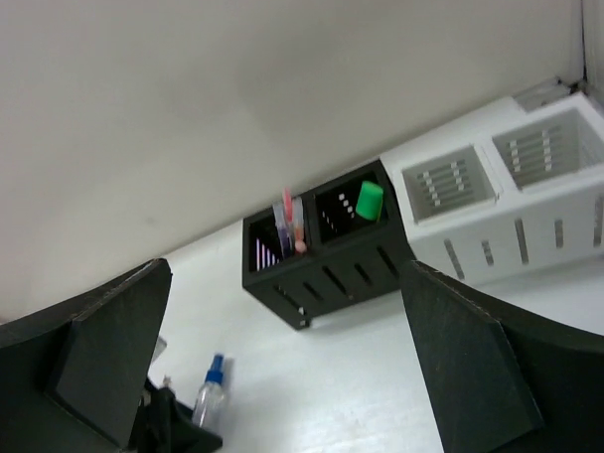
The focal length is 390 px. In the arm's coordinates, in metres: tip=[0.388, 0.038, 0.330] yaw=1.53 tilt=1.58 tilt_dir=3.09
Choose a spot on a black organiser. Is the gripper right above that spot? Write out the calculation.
Black organiser: pixel (347, 269)
Where the gripper would land: (457, 441)
Gap right in the image ≈ -0.053 m
Gap up in the image ≈ 0.153 m
Image right, in the arm's axes = (cos(yaw), sin(yaw)) = (cos(1.53), sin(1.53)) = (0.041, 0.999)
Image up, in the arm's axes = (-sin(yaw), cos(yaw)) = (-0.999, 0.041)
Move = gap right * image right + gap up * image up = -0.053 * (0.041, 0.999) + 0.153 * (-0.999, 0.041) = (-0.155, -0.047) m
Target = tip + move = (0.388, 0.038) + (-0.155, -0.047) = (0.233, -0.009) m
Length of the move = sqrt((-0.155)^2 + (-0.047)^2) = 0.162 m
Lined up (within 0.02 m)? 0.162 >= 0.02, so no
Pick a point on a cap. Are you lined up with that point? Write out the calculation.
Cap: pixel (371, 196)
Where the gripper would land: (457, 441)
Gap right in the image ≈ -0.003 m
Gap up in the image ≈ 0.203 m
Image right, in the arm's axes = (cos(yaw), sin(yaw)) = (cos(1.53), sin(1.53)) = (0.041, 0.999)
Image up, in the arm's axes = (-sin(yaw), cos(yaw)) = (-0.999, 0.041)
Move = gap right * image right + gap up * image up = -0.003 * (0.041, 0.999) + 0.203 * (-0.999, 0.041) = (-0.203, 0.005) m
Target = tip + move = (0.388, 0.038) + (-0.203, 0.005) = (0.185, 0.043) m
Length of the move = sqrt((-0.203)^2 + 0.005^2) = 0.203 m
Lined up (within 0.02 m)? 0.203 >= 0.02, so no
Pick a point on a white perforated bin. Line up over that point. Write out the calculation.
White perforated bin: pixel (499, 188)
Where the gripper would land: (457, 441)
Gap right in the image ≈ 0.109 m
Gap up in the image ≈ 0.165 m
Image right, in the arm's axes = (cos(yaw), sin(yaw)) = (cos(1.53), sin(1.53)) = (0.041, 0.999)
Image up, in the arm's axes = (-sin(yaw), cos(yaw)) = (-0.999, 0.041)
Move = gap right * image right + gap up * image up = 0.109 * (0.041, 0.999) + 0.165 * (-0.999, 0.041) = (-0.160, 0.116) m
Target = tip + move = (0.388, 0.038) + (-0.160, 0.116) = (0.228, 0.154) m
Length of the move = sqrt((-0.160)^2 + 0.116^2) = 0.198 m
Lined up to begin with (within 0.02 m)? 0.198 >= 0.02, so no
